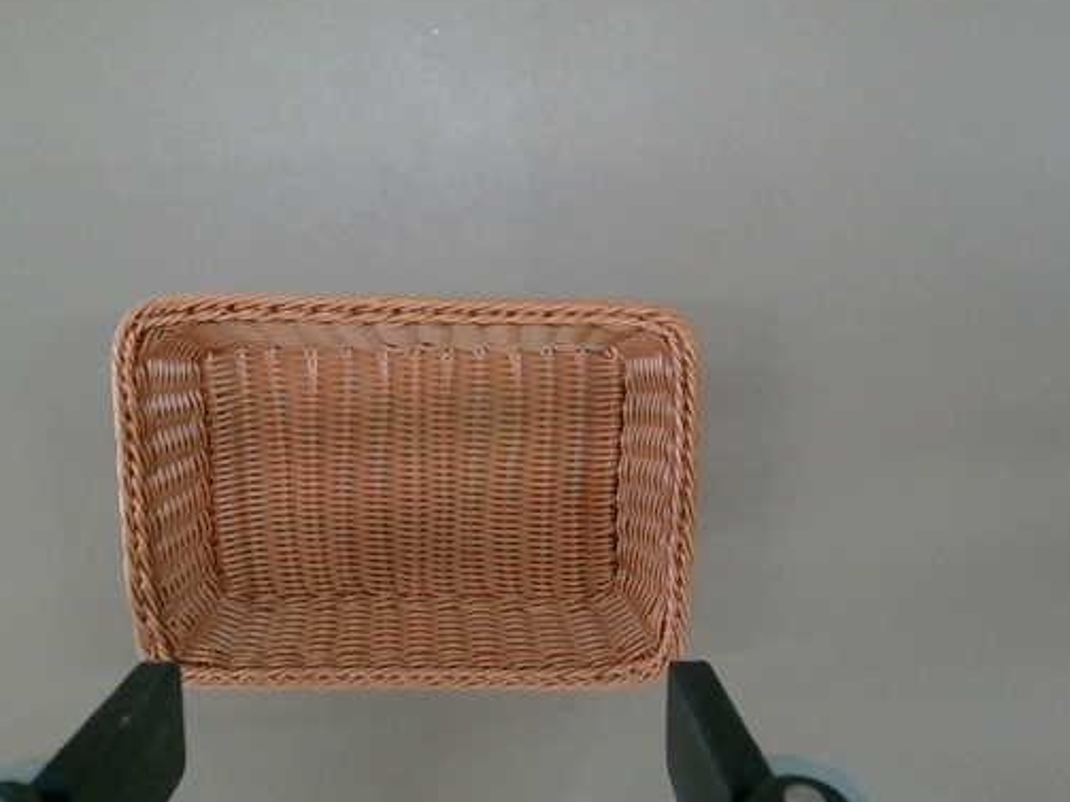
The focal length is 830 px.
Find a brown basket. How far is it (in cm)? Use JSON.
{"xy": [383, 492], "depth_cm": 55.3}
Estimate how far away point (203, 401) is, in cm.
53.6
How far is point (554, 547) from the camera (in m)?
0.566
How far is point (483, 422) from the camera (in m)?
0.547
